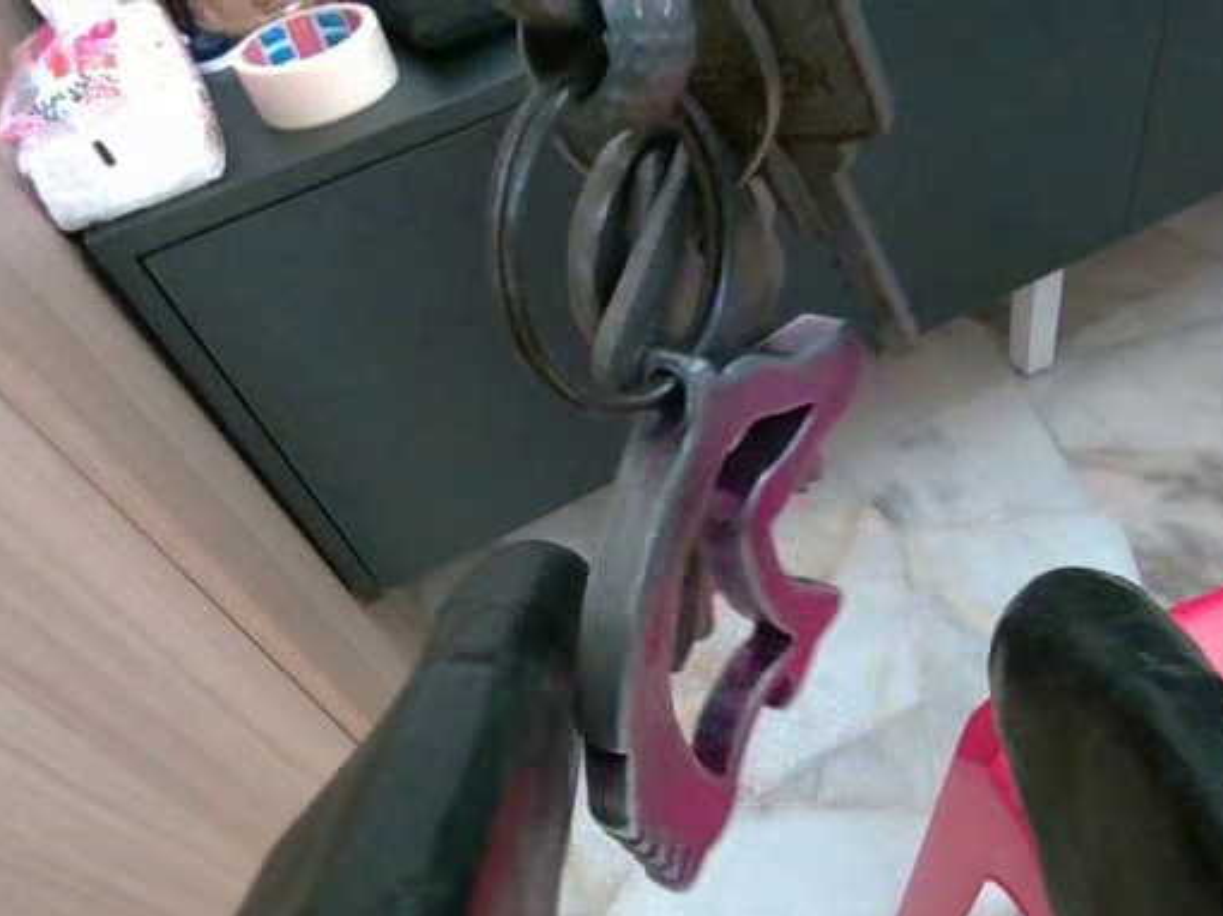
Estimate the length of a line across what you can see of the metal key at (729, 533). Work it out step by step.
Real span ≈ 5.8 cm
Opposite edges: (639, 858), (787, 326)
Span in the image = √((787 − 639)² + (858 − 326)²) = 552 px
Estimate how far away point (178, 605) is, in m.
0.526
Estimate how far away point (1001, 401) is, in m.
1.151
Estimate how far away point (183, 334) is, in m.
0.597
